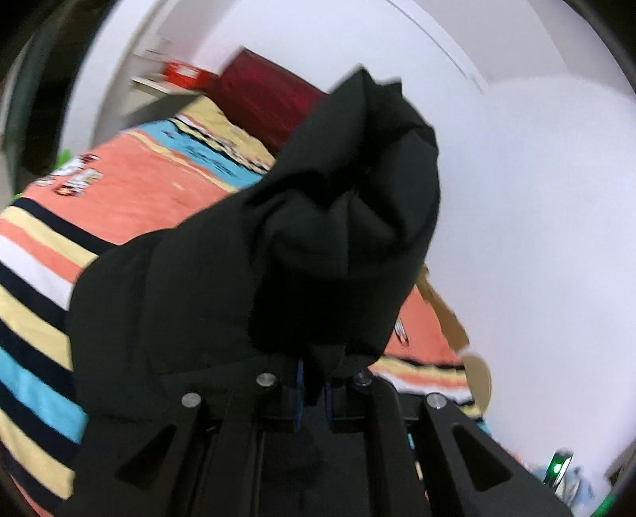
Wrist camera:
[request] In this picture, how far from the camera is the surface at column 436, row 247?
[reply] About 124.9 cm.
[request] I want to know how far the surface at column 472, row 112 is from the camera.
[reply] About 123.5 cm.
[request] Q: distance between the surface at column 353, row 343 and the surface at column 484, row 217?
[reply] About 130.6 cm.
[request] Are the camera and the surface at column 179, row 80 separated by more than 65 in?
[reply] No.
